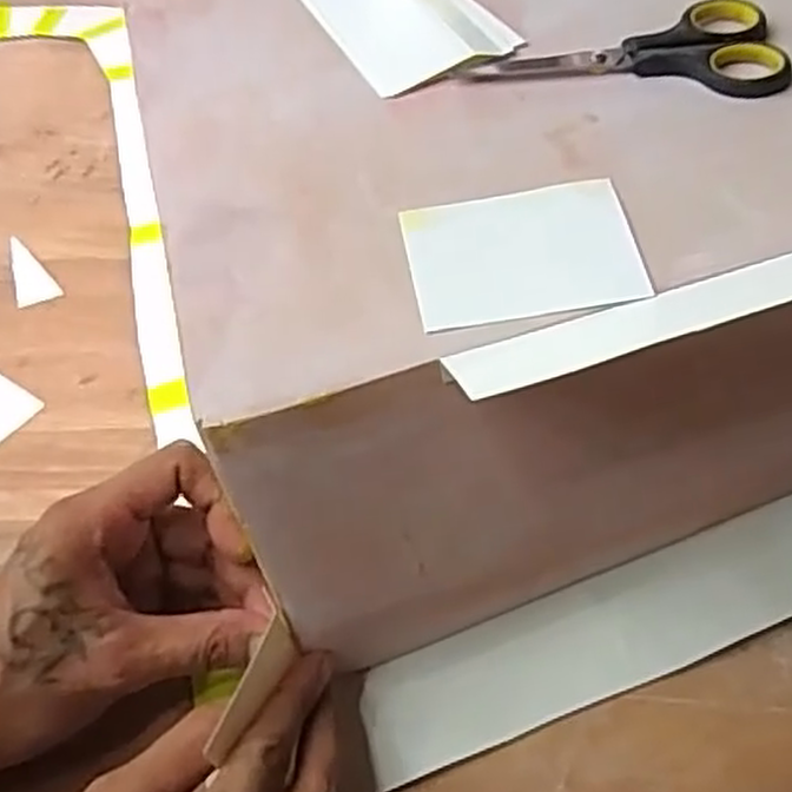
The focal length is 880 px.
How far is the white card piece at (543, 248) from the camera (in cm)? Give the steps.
Endpoints: (411, 275), (635, 238)
Actual span ≈ 7.9 cm
Span in pixels = √((635 - 411)² + (275 - 238)²) = 227 px
Depth = focal length × actual span / span in pixels = 880 × 7.9 / 227 = 30.6 cm
